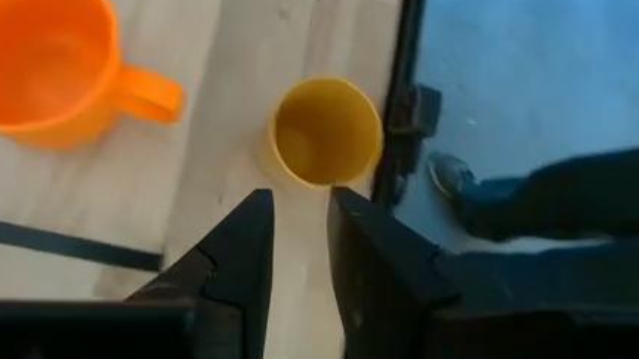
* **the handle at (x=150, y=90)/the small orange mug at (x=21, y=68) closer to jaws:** the handle
